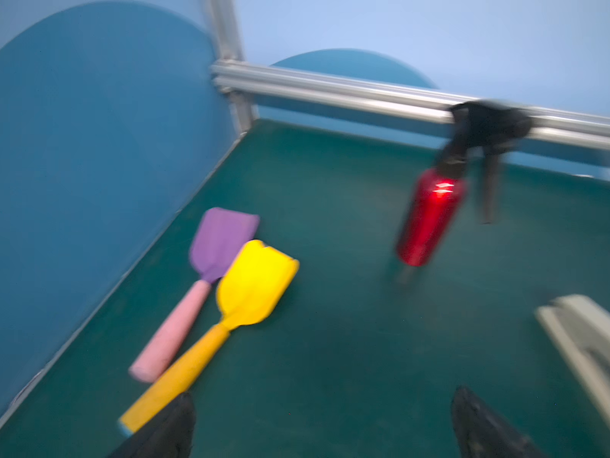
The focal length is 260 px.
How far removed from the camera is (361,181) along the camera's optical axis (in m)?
0.414

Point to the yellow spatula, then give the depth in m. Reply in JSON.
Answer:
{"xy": [256, 278], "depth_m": 0.280}

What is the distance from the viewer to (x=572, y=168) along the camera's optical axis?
39.1 centimetres

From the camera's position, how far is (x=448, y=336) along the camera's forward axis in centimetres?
25.4

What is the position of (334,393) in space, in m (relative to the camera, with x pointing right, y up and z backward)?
(0.028, -0.144, -0.229)

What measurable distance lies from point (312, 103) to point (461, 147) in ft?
1.153

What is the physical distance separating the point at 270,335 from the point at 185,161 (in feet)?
1.079

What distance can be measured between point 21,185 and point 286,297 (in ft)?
0.931

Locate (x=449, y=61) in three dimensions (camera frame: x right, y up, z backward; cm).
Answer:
(21.7, 23.2, -39.0)

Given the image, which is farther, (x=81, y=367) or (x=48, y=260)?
(x=48, y=260)

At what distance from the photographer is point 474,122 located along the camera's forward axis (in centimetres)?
17.8

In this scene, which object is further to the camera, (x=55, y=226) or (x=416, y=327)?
(x=55, y=226)

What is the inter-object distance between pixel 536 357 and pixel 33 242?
1.757 feet

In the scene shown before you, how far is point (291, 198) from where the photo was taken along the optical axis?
1.295ft

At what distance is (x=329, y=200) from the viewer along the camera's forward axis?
389mm

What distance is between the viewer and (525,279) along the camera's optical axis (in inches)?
11.41

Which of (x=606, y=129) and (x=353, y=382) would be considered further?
(x=606, y=129)

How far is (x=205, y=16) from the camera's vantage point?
440 millimetres
